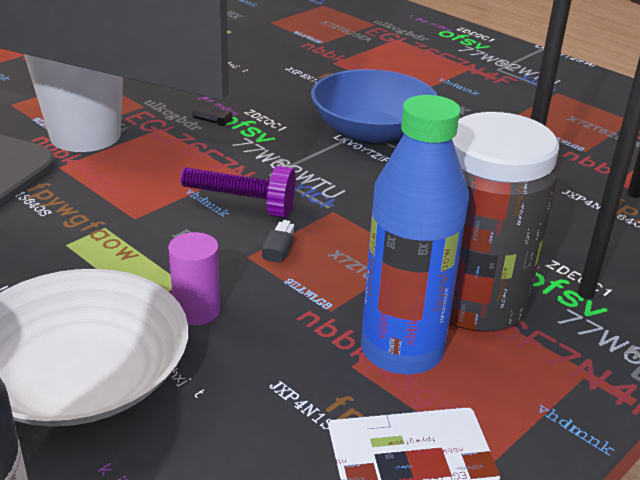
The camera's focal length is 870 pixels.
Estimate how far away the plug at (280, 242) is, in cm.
62.6
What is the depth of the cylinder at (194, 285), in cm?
56.4
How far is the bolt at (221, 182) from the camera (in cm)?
68.5
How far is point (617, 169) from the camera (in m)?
0.55
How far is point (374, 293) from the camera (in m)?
0.52
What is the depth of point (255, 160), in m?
0.74
